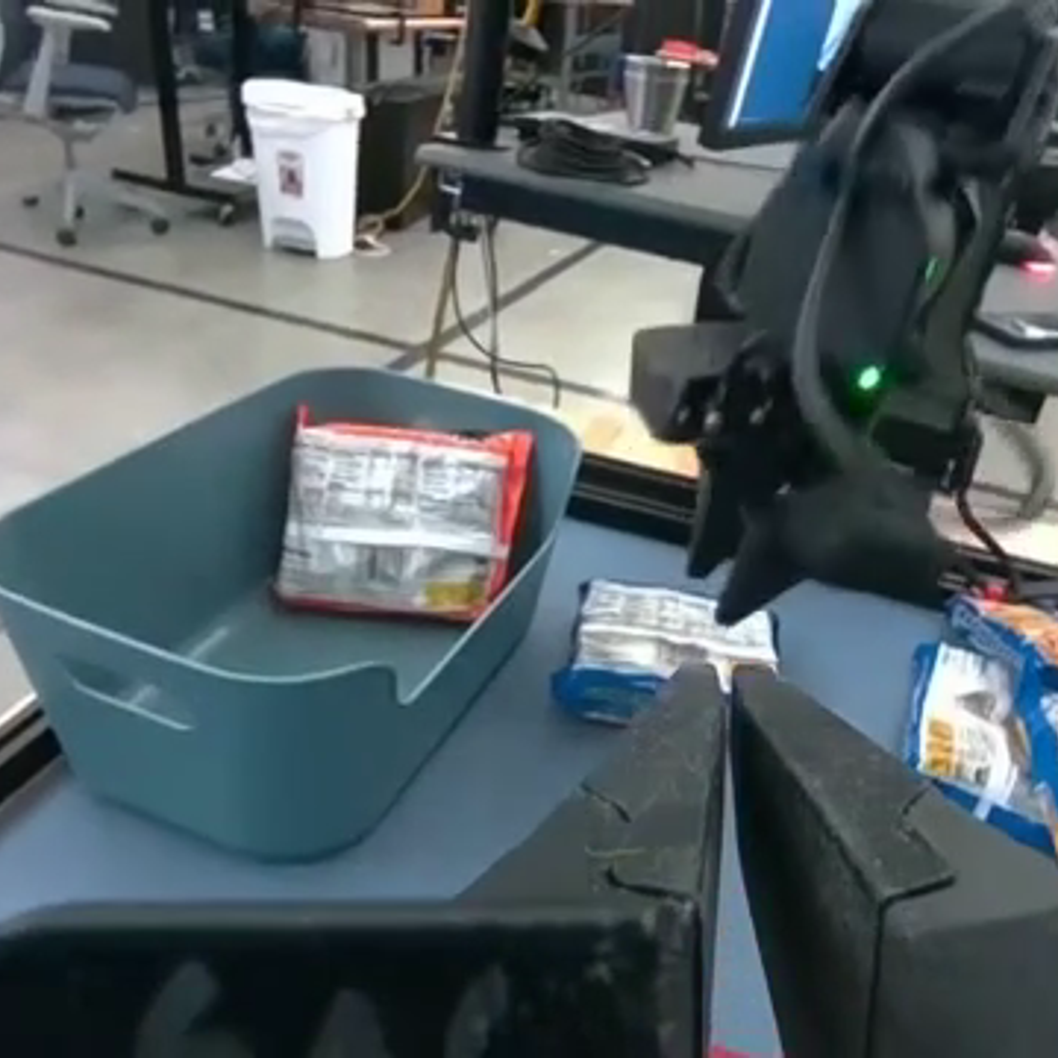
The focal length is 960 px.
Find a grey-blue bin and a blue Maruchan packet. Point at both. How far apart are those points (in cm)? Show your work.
Grey-blue bin: pixel (257, 718), depth ~ 34.6 cm
Blue Maruchan packet: pixel (648, 630), depth ~ 53.9 cm
Offset in the image plane ~ 14.5 cm
Depth offset = 53.9 - 34.6 = 19.3 cm
Total distance = sqrt(offset in the image plane**2 + depth offset**2) = sqrt(14.5**2 + 19.3**2) = 24.1 cm
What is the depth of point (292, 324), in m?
3.154
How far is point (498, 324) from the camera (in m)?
3.355
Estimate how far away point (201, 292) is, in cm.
329.6
